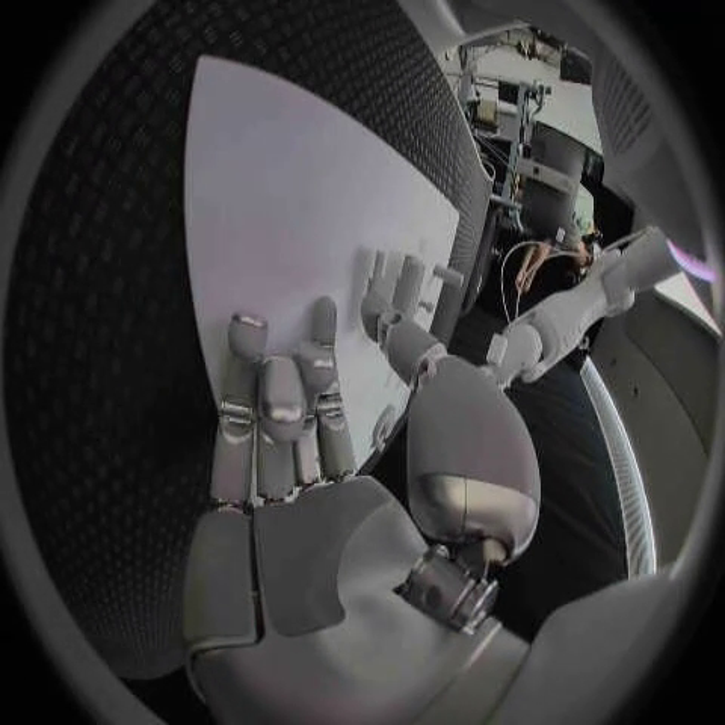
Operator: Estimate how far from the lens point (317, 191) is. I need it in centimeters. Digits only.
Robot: 9.4
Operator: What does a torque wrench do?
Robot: It tightens a bolt or nut to a set amount of torque.
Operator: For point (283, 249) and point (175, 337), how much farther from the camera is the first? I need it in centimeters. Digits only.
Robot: 2.6
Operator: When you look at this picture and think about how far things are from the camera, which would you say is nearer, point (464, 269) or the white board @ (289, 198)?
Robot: white board @ (289, 198)
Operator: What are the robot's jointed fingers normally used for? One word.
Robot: Grasping
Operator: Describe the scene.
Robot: A grey robotic hand, seen through a round fisheye view, reaches over a pale, flat panel set against a dark textured surface. Another robotic arm extends in from the right. Behind it is a cluttered area with metal framing, cables and equipment.
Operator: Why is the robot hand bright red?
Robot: It isn't red; it's grey.
